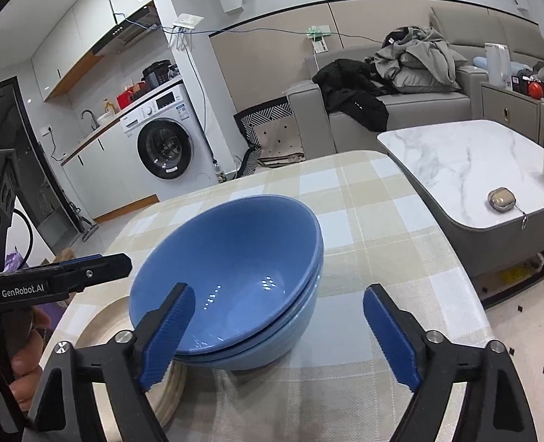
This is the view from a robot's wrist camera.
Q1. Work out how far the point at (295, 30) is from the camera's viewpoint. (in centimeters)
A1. 171.8 centimeters

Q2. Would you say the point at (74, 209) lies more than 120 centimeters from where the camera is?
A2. yes

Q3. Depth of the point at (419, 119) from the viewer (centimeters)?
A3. 130.0 centimeters

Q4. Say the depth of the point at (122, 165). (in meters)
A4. 2.072 meters

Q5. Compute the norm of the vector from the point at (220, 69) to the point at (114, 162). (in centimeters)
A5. 140.5 centimeters

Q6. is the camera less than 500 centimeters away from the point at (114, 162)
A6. yes

